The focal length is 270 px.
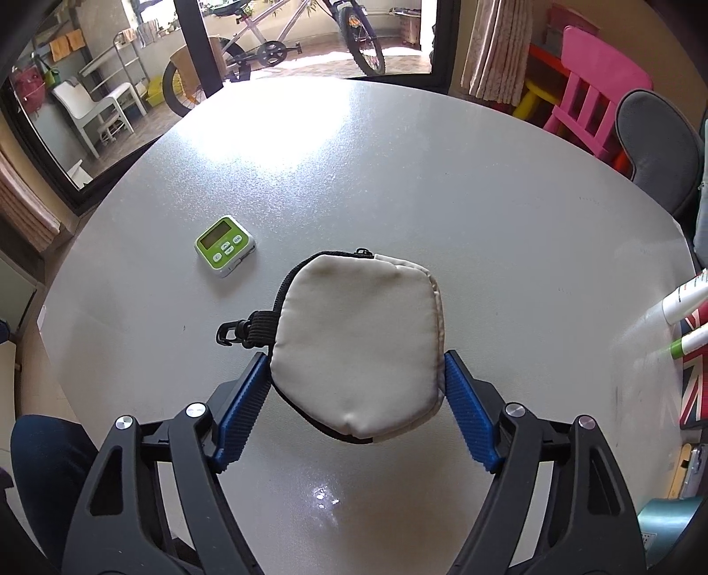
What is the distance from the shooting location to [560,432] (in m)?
0.06

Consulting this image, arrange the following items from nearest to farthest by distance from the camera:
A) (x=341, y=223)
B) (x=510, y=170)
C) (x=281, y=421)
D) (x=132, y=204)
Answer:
(x=281, y=421)
(x=341, y=223)
(x=510, y=170)
(x=132, y=204)

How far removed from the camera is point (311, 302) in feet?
0.39

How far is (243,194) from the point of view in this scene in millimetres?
218

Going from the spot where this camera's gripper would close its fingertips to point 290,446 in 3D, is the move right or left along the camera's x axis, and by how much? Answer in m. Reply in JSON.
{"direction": "left", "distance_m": 0.037}

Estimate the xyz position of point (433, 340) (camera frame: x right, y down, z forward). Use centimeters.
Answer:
(3.3, 2.2, 10.8)

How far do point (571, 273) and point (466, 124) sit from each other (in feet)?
0.66

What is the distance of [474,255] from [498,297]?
0.115 ft

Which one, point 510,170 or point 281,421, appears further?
point 510,170

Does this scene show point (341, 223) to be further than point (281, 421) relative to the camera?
Yes

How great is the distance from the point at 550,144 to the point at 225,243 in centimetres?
37.8

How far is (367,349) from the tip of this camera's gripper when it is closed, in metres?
0.02

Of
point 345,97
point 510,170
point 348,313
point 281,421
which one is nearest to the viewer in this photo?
point 348,313

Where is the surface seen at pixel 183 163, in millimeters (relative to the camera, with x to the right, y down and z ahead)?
(-206, -149, 258)

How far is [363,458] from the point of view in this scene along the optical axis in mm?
126

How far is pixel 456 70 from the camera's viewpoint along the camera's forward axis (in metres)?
0.94

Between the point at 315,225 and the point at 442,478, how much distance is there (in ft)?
0.61

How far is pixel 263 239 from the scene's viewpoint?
7.62 inches

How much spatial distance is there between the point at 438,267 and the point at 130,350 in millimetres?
243

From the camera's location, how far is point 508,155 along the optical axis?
0.23 metres

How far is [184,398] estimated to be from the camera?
143mm

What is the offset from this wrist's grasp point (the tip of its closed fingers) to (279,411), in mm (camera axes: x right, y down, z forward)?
(-44, 35, 11)

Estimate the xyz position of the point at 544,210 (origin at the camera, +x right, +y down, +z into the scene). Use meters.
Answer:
(0.170, -0.068, 0.194)

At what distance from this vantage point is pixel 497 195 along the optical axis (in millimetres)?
202

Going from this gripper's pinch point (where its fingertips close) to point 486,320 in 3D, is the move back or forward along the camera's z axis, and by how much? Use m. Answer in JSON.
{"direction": "forward", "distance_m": 0.027}

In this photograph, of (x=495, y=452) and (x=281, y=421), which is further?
(x=281, y=421)

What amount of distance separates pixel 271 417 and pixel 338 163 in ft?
0.68
